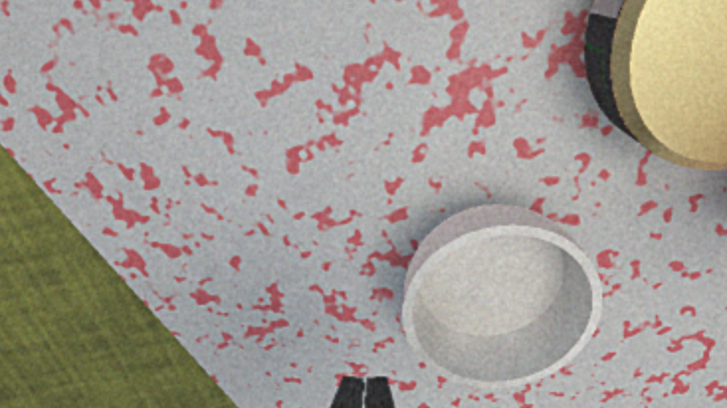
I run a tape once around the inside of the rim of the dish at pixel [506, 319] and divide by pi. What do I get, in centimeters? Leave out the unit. 7.0
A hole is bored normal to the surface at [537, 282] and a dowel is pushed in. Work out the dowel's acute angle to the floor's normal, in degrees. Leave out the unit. 0
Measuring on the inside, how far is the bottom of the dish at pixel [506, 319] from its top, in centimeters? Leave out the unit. 2.6
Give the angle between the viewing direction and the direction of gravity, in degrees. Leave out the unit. 24
